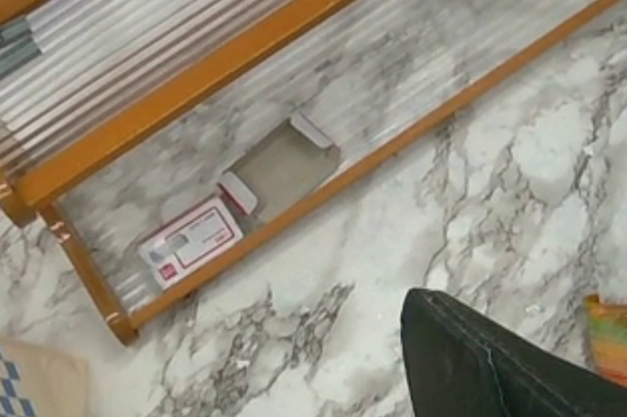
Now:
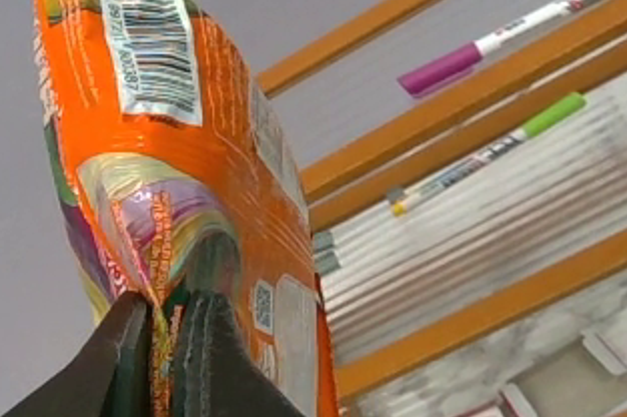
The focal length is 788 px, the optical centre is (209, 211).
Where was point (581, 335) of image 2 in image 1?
[288, 118]
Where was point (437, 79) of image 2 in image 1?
out of view
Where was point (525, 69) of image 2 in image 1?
out of view
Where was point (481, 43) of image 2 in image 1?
out of view
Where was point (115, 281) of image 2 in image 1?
moved
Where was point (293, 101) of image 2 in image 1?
out of view
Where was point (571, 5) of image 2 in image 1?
out of view
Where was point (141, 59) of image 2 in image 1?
out of view
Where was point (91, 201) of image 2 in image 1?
out of view
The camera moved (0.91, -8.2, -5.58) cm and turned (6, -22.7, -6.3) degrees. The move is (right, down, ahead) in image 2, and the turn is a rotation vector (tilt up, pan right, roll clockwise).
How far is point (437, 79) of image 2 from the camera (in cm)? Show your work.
In image 1: out of view, so can't triangulate
Depth by eye: about 39.9 cm
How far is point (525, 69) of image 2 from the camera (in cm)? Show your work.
In image 1: out of view, so can't triangulate
Depth by eye: about 37.7 cm
